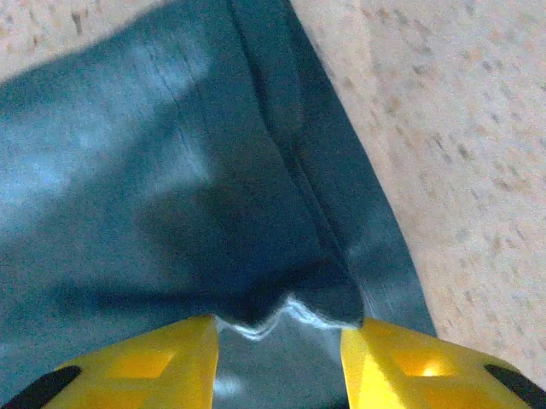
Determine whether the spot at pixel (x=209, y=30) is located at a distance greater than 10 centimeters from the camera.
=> No.
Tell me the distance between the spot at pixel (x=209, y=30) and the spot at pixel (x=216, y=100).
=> Approx. 1.7 centimeters.
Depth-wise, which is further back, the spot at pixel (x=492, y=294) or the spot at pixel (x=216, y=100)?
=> The spot at pixel (x=492, y=294).
